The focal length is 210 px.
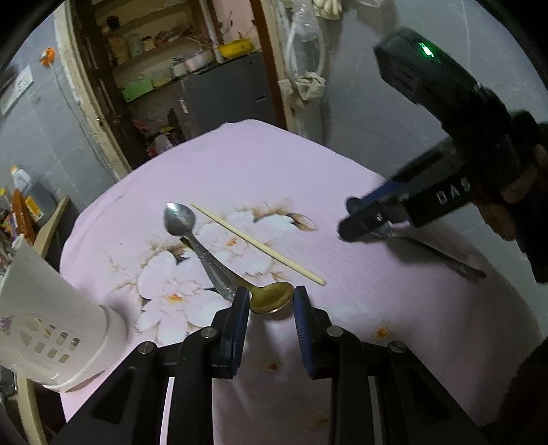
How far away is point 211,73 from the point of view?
30.36 inches

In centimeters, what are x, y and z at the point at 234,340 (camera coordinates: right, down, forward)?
(-1.4, 4.1, 7.7)

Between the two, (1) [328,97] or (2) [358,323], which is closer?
(2) [358,323]

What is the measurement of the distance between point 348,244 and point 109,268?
26.6 cm

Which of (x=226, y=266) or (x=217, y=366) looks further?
(x=226, y=266)

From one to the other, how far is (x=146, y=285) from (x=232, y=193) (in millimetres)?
144

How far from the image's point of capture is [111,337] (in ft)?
0.44

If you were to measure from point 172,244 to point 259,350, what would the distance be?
14.1cm

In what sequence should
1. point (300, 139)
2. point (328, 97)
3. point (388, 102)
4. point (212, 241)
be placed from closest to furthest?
point (212, 241) → point (300, 139) → point (388, 102) → point (328, 97)

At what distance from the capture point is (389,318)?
0.12 metres

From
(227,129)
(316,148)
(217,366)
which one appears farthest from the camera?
(227,129)

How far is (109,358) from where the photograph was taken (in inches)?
5.06

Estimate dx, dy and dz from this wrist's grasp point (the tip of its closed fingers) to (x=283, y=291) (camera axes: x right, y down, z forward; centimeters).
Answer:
(0.9, 0.0, 0.4)

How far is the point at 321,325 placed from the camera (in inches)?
3.36

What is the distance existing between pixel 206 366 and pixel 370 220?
0.446ft

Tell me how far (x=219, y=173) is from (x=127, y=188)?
0.18 meters

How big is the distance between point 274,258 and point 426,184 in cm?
12.6

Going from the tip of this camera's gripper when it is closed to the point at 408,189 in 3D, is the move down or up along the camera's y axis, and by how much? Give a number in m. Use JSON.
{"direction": "up", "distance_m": 0.063}

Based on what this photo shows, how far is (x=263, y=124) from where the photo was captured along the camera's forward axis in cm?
38.6

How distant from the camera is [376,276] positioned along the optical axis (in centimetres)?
14.4

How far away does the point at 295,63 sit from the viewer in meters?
0.58

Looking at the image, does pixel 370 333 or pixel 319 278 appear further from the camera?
pixel 319 278

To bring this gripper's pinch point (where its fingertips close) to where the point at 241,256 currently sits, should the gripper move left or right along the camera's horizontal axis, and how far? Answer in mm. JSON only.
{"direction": "left", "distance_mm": 25}

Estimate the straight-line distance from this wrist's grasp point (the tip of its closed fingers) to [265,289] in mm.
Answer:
10

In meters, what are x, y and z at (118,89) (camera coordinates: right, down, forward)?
(-1.099, -1.078, 0.922)

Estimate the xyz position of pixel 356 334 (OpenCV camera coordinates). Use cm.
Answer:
(5.6, 6.3, 12.0)

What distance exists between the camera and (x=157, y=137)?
4.416ft
